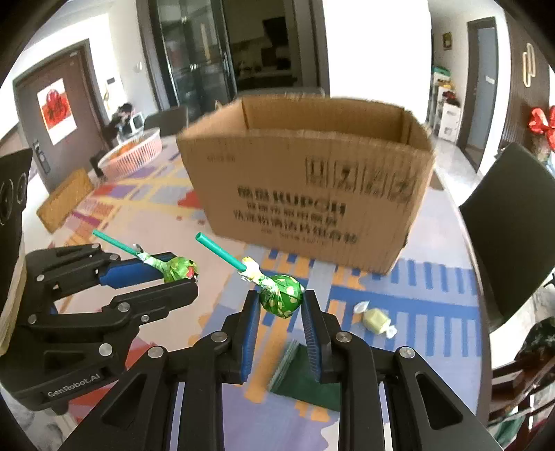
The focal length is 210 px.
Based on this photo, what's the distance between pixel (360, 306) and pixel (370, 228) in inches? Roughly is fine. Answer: 3 in.
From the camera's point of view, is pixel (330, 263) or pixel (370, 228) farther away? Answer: Pixel (330, 263).
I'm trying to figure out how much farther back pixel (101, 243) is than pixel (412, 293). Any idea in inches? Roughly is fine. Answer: 5 in.
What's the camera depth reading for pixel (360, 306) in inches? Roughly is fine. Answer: 8 in.
